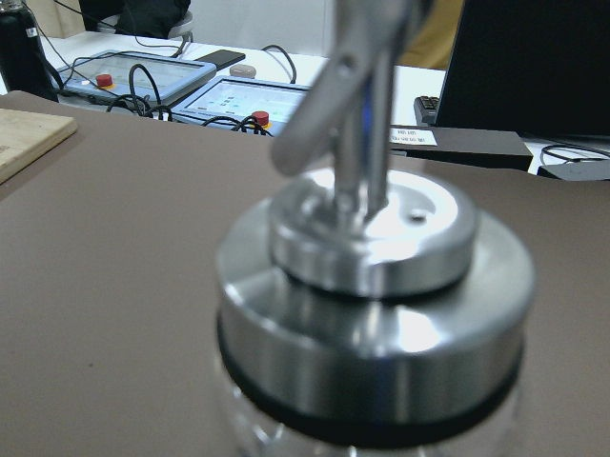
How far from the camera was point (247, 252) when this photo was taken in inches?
7.40

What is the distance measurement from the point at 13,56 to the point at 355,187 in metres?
0.725

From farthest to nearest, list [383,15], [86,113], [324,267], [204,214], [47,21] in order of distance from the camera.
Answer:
[47,21]
[86,113]
[204,214]
[324,267]
[383,15]

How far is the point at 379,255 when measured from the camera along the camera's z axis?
0.154 m

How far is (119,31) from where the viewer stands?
1313 millimetres

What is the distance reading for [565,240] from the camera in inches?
15.75

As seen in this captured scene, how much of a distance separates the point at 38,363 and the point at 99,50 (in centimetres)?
105.8

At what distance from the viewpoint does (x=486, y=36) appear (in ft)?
1.489

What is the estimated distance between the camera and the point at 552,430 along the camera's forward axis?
25.5 centimetres

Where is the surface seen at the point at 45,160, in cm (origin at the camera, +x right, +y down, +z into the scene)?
(-28.1, -7.2, 47.4)

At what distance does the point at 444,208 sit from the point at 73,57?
1.154m

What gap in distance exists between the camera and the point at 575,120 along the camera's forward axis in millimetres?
504

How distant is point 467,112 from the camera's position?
1.670 ft

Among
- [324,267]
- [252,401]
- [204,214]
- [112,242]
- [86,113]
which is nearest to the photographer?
[324,267]

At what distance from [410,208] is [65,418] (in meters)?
0.224

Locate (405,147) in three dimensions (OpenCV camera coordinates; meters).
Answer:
(0.137, -0.111, 0.610)

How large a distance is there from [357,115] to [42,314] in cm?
27.5

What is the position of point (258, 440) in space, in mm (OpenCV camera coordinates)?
(-24, 110, 227)

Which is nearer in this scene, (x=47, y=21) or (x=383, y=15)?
(x=383, y=15)

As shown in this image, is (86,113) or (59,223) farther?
(86,113)

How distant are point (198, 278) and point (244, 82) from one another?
0.650m

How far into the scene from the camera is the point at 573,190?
0.469m

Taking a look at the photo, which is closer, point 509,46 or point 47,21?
point 509,46
